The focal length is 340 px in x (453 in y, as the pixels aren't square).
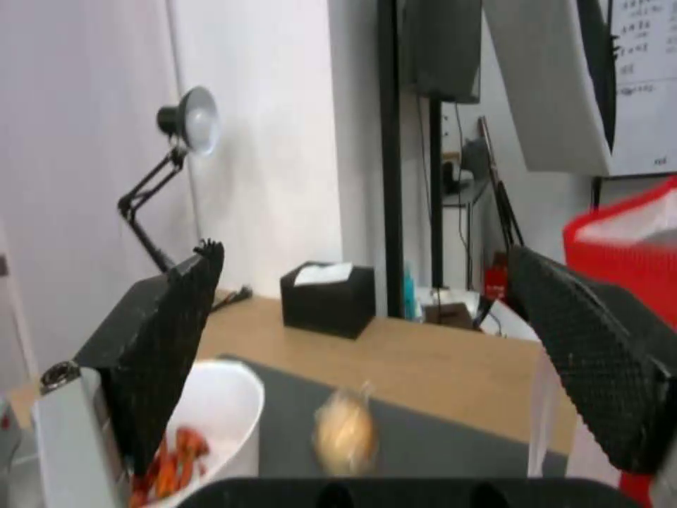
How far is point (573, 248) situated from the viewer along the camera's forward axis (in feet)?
0.69

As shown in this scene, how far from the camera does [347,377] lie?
25.40 inches

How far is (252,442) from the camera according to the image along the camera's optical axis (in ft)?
1.29

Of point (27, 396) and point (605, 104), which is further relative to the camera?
point (605, 104)

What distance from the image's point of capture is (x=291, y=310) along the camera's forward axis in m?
0.82

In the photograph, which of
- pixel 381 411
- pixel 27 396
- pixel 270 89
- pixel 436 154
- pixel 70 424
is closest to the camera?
pixel 70 424

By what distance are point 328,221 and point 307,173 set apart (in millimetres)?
108

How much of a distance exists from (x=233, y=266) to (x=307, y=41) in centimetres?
54.6

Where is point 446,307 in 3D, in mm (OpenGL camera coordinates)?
(365, -125, -1186)

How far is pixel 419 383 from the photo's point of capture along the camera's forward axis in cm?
60.7

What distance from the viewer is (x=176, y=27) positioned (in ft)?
3.28

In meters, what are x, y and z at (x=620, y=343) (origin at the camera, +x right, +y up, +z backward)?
(0.062, -0.014, -0.076)

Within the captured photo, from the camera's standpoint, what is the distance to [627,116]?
2.22 meters

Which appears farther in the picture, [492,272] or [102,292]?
[492,272]

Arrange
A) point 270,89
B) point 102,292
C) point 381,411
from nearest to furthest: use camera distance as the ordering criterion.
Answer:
point 381,411 → point 270,89 → point 102,292

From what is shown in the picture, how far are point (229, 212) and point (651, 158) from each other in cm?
262.8

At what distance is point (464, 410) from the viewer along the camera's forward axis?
540 millimetres

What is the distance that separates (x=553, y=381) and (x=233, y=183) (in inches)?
36.10

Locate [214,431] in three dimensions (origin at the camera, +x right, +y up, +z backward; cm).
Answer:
(-18.8, -19.3, -51.4)

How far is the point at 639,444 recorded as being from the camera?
0.07 meters

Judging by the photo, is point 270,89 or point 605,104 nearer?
point 270,89

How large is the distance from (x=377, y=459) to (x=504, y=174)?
269.0cm

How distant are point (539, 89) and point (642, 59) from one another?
1.30 meters
